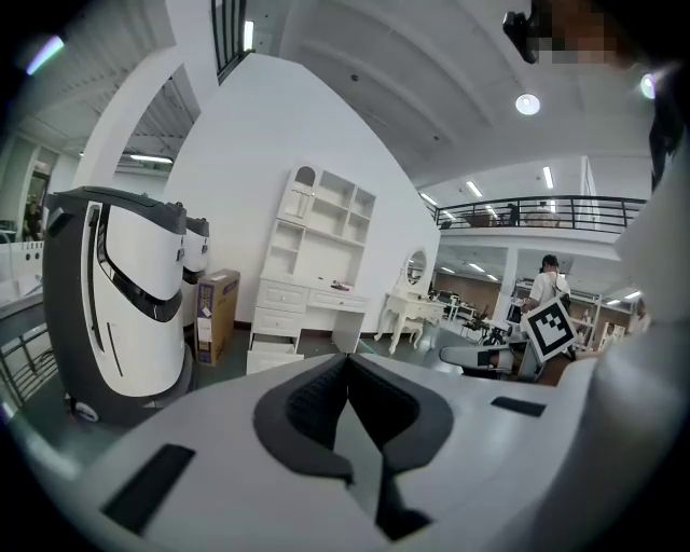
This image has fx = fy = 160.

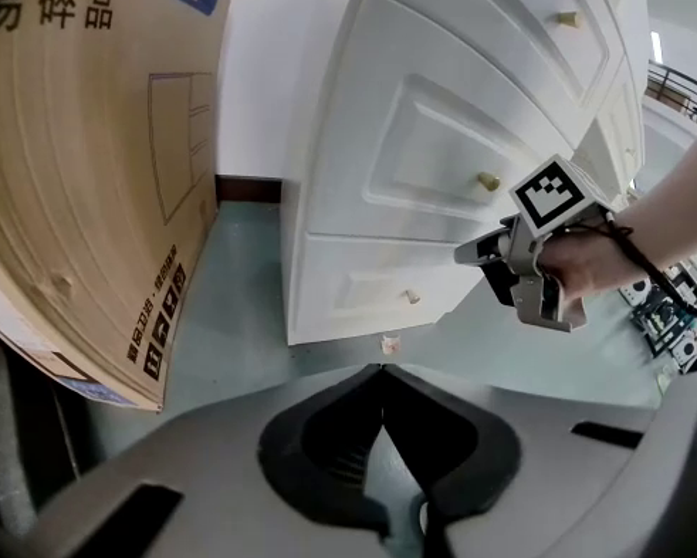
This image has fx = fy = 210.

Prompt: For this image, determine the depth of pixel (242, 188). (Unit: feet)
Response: 2.4 ft

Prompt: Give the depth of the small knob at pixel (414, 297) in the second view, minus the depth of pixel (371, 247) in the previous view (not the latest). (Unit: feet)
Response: -5.7 ft

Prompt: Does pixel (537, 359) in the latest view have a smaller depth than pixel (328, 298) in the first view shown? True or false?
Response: true

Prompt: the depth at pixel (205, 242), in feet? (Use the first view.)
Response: 3.6 ft

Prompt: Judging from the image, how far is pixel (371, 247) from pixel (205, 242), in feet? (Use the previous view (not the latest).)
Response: 6.0 ft

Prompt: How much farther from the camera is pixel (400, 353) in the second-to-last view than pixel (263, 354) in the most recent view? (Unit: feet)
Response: 5.6 ft

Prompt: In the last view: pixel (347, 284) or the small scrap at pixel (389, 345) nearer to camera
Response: pixel (347, 284)

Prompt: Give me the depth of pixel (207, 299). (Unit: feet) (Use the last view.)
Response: 1.5 ft

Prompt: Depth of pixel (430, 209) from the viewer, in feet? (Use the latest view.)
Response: 0.8 ft

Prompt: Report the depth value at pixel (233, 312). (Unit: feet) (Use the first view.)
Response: 4.7 ft

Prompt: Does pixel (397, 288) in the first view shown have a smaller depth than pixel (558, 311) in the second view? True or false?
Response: false

